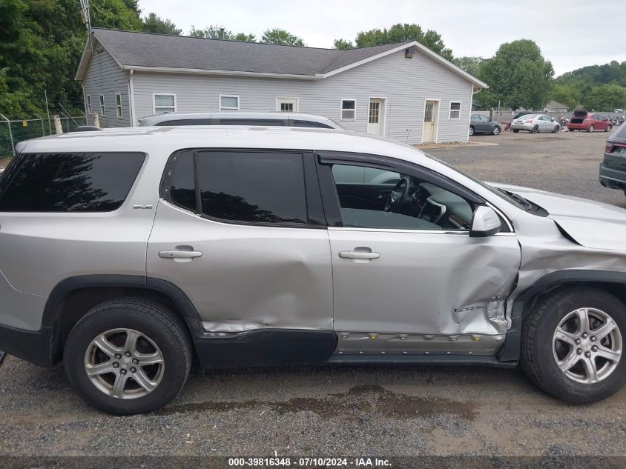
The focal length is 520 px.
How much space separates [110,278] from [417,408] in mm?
2074

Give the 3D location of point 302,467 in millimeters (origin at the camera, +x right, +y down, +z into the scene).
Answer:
(-58, 1252, 2770)

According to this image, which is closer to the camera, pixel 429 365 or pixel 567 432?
pixel 567 432

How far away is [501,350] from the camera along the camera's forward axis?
3275 millimetres

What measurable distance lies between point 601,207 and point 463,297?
1.62 meters

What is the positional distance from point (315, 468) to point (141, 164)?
6.72ft

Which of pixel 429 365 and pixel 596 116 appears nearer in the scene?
pixel 429 365

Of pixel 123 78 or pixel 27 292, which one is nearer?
pixel 27 292

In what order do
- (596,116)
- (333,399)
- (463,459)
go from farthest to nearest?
(596,116), (333,399), (463,459)

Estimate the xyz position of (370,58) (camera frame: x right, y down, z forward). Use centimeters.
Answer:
(255, -782, 2283)

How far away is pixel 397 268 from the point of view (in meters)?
3.10

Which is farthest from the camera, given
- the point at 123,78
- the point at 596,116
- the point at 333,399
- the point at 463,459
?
the point at 596,116

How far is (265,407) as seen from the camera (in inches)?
131

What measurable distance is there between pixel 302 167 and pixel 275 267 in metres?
0.65

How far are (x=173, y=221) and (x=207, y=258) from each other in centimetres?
31

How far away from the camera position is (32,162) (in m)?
3.21

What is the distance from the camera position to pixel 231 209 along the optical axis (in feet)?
10.5

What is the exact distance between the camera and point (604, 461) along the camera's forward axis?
2805 mm

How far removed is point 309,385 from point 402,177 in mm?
1685

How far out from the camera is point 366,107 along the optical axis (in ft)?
77.8

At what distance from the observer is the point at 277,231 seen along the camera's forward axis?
3.12m

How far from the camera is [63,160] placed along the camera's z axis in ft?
10.6

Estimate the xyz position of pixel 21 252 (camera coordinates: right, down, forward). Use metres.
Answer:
(-1.74, 0.11, 3.09)
